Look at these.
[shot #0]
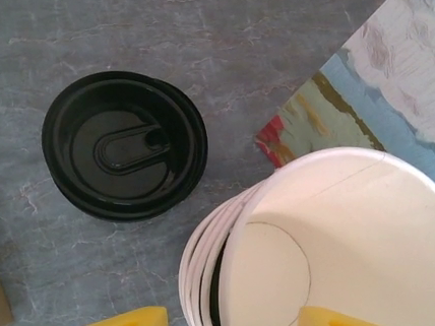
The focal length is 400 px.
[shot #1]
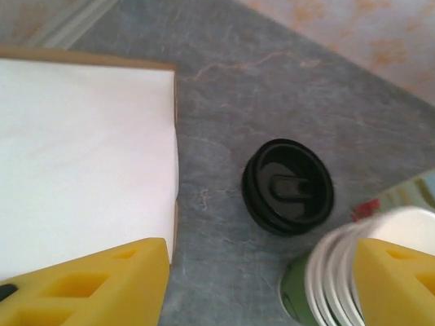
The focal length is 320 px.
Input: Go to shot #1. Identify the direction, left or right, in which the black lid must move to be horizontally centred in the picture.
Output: Left.
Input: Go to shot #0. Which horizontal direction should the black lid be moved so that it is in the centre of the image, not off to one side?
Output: Right.
